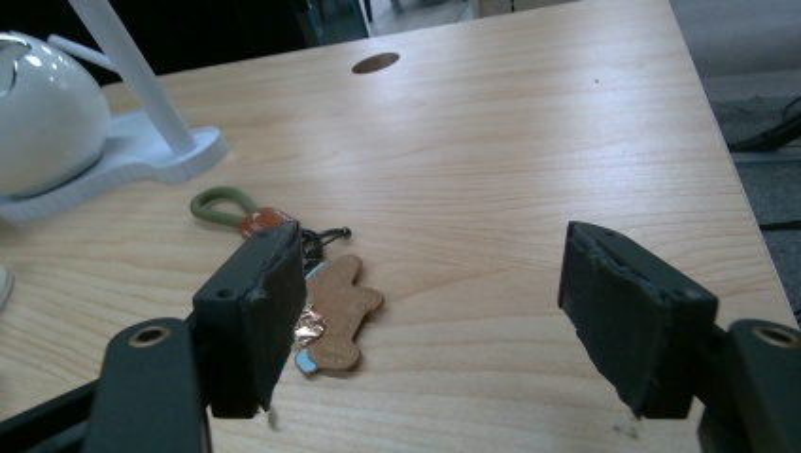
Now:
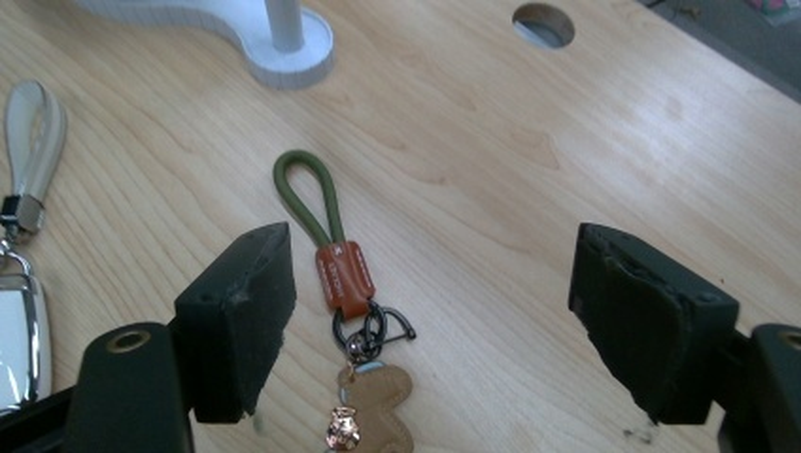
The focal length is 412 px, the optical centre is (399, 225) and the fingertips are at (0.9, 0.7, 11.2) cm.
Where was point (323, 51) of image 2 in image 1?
[213, 138]
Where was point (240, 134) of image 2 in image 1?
[163, 213]
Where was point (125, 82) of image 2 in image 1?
[64, 235]
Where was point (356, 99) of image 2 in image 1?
[251, 154]
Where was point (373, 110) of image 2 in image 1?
[267, 151]
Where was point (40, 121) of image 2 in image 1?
out of view
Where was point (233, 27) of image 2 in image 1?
[141, 161]
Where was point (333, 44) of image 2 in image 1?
[220, 133]
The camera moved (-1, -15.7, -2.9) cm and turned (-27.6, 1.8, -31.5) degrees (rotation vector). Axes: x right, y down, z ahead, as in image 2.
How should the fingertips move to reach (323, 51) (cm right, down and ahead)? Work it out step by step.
In image 1: (213, 138)
Lens distortion: small
Without the rotation = (213, 138) rotated by (27.6, -1.8, 31.5) degrees = (297, -244)
Shift in y = -244 - 51 = -295 px
Pixels from centre = -244 - 225 = -469 px
Depth = (focal length · move down - pixels from centre · move ahead) / shift = (412 · (-15.7) - (-469) · (-2.9)) / (-295) = (-6468.4 - 1360.1) / (-295) = -7828.5 / (-295) = 26.5 cm
Right of the camera = (x - centre x) · depth / focal length = (323 - 399) · 26.5 / 412 = -4.9 cm
Down from the camera = (y - centre y) · depth / focal length = (51 - 225) · 26.5 / 412 = -11.2 cm
From the fingertips = (right, down, depth) - fingertips = (-4.9, -11.2, 26.5) - (0.9, 0.7, 11.2) = (-5.8, -11.9, 15.3) cm
Between the fingers? no
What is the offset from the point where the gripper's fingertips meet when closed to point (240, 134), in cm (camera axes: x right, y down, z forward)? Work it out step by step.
In image 1: (163, 213)
Lens distortion: small
Without the rotation = (163, 213) rotated by (27.6, -1.8, 31.5) degrees = (202, -169)
Shift in y = -169 - 134 = -303 px
Pixels from centre = -169 - 225 = -394 px
Depth = (focal length · move down - pixels from centre · move ahead) / shift = (412 · (-15.7) - (-394) · (-2.9)) / (-303) = (-6468.4 - 1142.6) / (-303) = -7611 / (-303) = 25.1 cm
Right of the camera = (x - centre x) · depth / focal length = (240 - 399) · 25.1 / 412 = -9.7 cm
Down from the camera = (y - centre y) · depth / focal length = (134 - 225) · 25.1 / 412 = -5.5 cm
From the fingertips = (right, down, depth) - fingertips = (-9.7, -5.5, 25.1) - (0.9, 0.7, 11.2) = (-10.6, -6.2, 13.9) cm
Between the fingers? no
